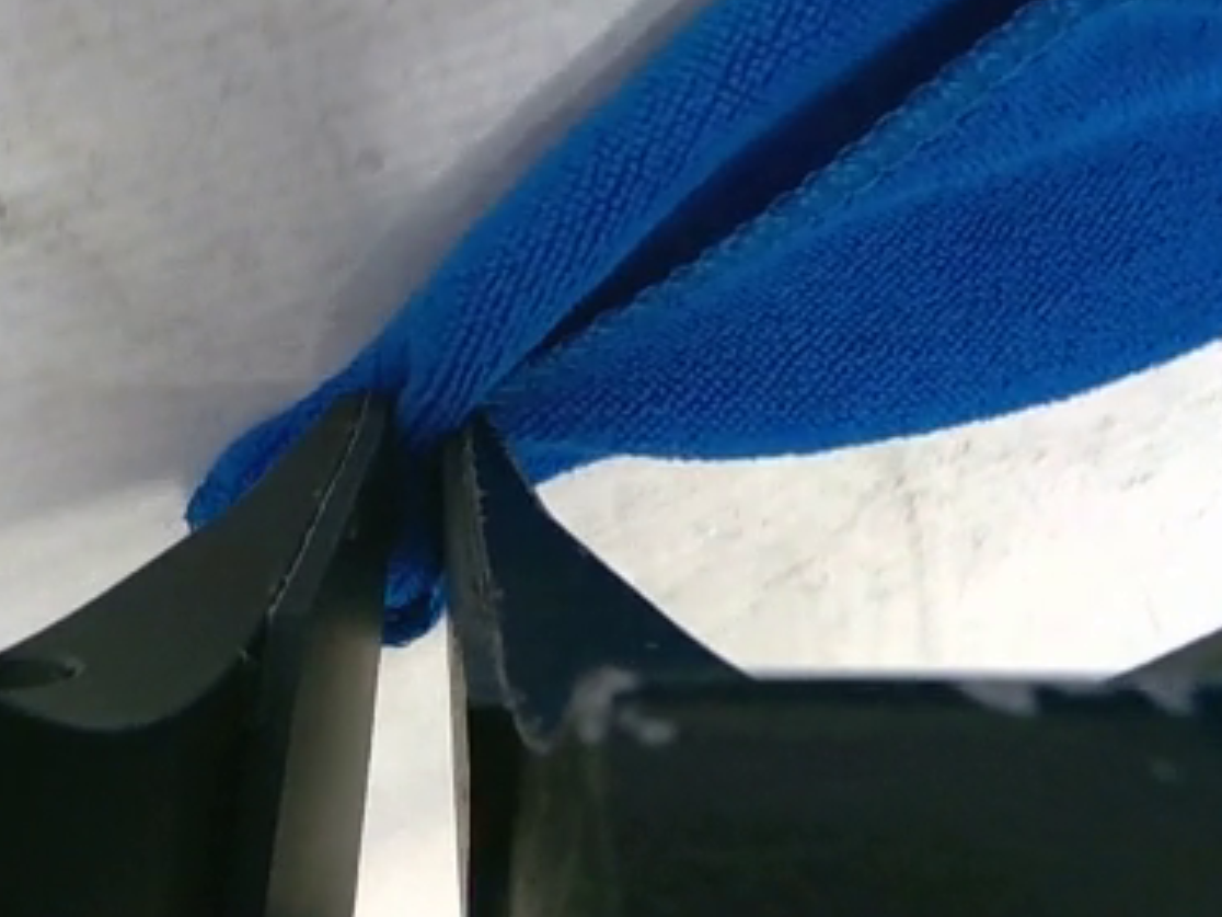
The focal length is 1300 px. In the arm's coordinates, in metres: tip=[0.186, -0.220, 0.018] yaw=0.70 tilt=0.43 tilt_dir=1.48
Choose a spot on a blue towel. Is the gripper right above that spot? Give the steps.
Blue towel: at (1138, 64)
Where the gripper would land: (413, 432)
Error right in the picture ≈ 0.085 m
Error up in the picture ≈ 0.037 m
Picture right, in the arm's axes = (cos(yaw), sin(yaw)) = (cos(0.70), sin(0.70)) = (0.765, 0.644)
Picture up, in the arm's axes = (-sin(yaw), cos(yaw)) = (-0.644, 0.765)
Move = error right × picture right + error up × picture up = 0.085 × (0.765, 0.644) + 0.037 × (-0.644, 0.765) = (0.041, 0.083) m
New position = tip + move = (0.186, -0.220) + (0.041, 0.083) = (0.227, -0.137) m
Distance to move = √(0.041² + 0.083²) = 0.093 m
Lined up (within 0.02 m)? 0.093 ≥ 0.02, so no
